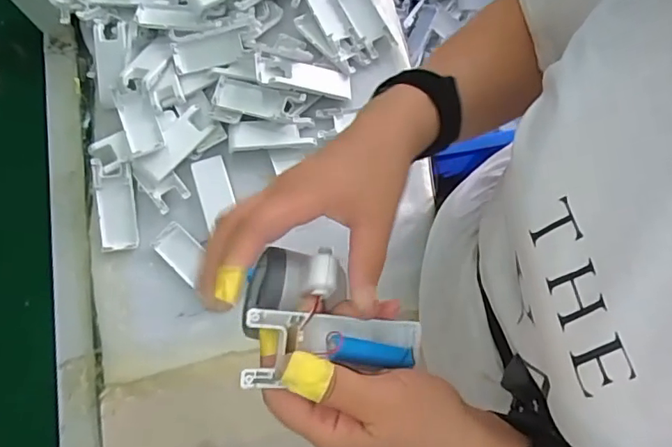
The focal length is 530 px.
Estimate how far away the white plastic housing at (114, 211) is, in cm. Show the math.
Edges: (98, 159), (108, 252)
Real span ≈ 10.6 cm
Span in pixels = √((108 − 98)² + (252 − 159)²) = 94 px
Depth = focal length × real span / span in pixels = 530 × 10.6 / 94 = 59.8 cm
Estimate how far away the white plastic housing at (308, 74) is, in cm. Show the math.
Edges: (254, 67), (350, 87)
Real span ≈ 12.0 cm
Span in pixels = √((350 − 254)² + (87 − 67)²) = 98 px
Depth = focal length × real span / span in pixels = 530 × 12.0 / 98 = 64.9 cm
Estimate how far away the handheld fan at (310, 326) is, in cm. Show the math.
Edges: (242, 327), (420, 327)
Real span ≈ 10.7 cm
Span in pixels = 420 − 242 = 178 px
Depth = focal length × real span / span in pixels = 530 × 10.7 / 178 = 31.9 cm
